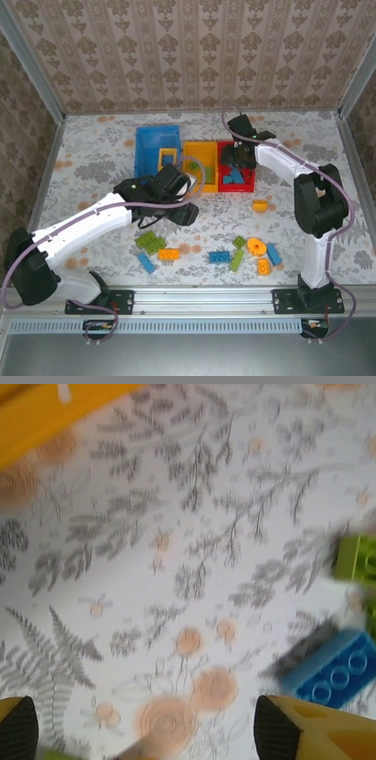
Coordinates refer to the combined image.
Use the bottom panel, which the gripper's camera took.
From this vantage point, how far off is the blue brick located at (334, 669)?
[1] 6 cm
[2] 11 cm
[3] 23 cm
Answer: [3] 23 cm
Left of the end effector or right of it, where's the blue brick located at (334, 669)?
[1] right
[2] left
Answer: [1] right
